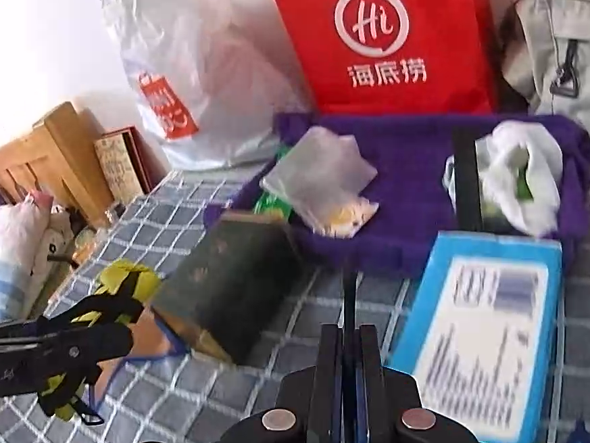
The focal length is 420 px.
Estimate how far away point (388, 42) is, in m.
0.42
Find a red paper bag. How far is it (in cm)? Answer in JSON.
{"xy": [394, 19], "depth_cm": 40.4}
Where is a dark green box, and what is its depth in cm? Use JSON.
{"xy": [237, 290], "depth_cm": 30.9}
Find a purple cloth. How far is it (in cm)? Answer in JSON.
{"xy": [407, 203], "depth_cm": 40.7}
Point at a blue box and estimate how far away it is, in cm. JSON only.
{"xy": [480, 330], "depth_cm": 22.2}
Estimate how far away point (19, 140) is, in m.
0.94
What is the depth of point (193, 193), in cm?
54.8
